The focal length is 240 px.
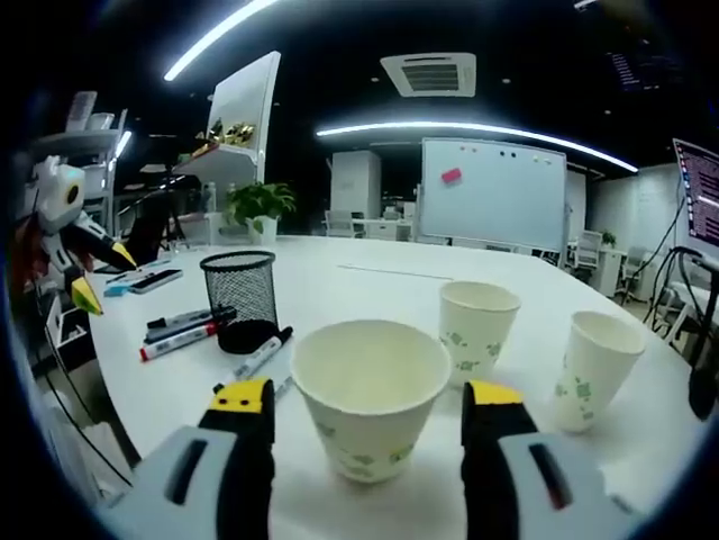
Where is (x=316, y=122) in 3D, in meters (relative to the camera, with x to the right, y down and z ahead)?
(-0.989, -2.729, 3.665)

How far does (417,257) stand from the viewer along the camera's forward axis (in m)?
0.797

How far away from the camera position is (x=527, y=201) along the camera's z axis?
3.514ft

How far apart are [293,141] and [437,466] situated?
542.5 cm

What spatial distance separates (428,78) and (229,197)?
2.396m

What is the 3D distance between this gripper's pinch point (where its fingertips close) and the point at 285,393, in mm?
104

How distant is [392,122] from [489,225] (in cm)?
337.8

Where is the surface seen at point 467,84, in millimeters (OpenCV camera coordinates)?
(1112, -2107, 1902)

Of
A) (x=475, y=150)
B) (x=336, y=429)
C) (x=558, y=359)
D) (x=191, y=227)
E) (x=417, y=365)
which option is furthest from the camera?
(x=475, y=150)

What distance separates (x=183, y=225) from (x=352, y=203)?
17.213ft

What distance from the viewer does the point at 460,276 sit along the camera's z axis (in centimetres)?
56.5

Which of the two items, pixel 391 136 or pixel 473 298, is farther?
pixel 391 136

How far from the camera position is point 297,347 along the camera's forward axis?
0.104 meters

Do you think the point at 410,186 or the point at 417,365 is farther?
the point at 410,186

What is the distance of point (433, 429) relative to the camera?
5.45 inches

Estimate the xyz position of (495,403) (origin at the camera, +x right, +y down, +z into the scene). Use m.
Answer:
(0.052, 0.054, 0.076)

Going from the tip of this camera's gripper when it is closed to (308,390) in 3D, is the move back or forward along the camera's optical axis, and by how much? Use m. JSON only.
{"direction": "back", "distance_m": 0.049}

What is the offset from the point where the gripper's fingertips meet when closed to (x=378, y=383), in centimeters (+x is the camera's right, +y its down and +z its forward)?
(-0.7, 1.1, 0.1)

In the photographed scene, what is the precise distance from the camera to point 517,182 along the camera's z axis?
3.514 ft

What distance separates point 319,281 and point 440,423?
15.45 inches

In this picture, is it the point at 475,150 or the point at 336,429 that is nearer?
the point at 336,429

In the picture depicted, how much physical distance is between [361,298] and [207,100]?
3.838 m

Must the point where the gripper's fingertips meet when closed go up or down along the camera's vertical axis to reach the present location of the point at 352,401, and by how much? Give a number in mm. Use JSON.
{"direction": "down", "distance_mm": 23}

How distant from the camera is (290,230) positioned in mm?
5158

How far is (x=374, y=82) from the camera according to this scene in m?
2.377

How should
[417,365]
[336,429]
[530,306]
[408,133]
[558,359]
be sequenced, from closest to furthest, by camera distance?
1. [336,429]
2. [417,365]
3. [558,359]
4. [530,306]
5. [408,133]

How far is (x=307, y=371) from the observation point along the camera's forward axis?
4.10 inches
